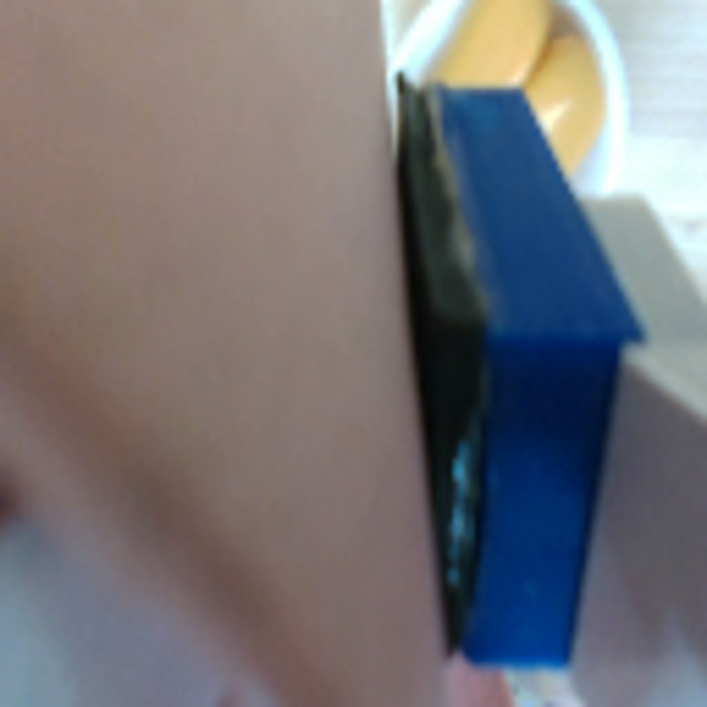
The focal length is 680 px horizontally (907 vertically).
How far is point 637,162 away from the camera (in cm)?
36.0

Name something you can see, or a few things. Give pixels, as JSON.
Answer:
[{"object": "pale-pink mug wall", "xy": [196, 334]}]

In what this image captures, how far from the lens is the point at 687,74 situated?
338mm

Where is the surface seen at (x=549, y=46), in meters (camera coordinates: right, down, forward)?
(0.093, -0.108, 0.326)

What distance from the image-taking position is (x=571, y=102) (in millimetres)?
317

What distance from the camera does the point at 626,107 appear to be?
339 mm

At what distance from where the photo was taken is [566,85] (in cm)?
31.8

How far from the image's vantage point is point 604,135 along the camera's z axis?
0.327 meters

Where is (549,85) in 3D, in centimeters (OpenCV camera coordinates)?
(9.1, -9.3, 31.9)

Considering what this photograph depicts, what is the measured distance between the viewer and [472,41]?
32.4cm

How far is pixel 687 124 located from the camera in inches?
13.76
